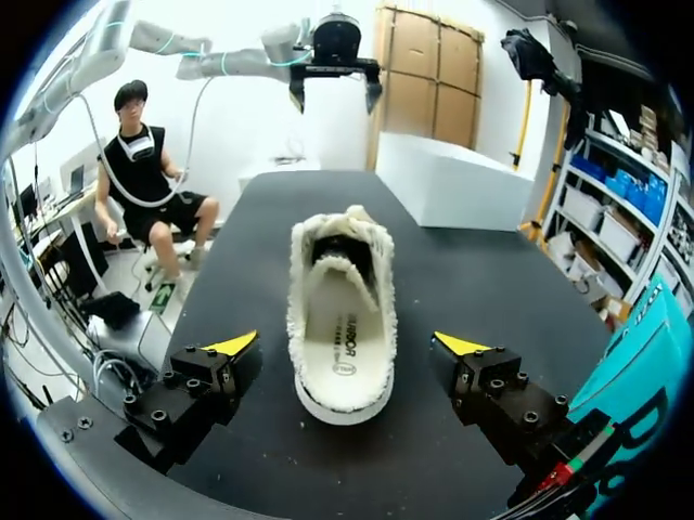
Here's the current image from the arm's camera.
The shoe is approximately 3 in in width.
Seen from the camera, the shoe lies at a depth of 8 in.
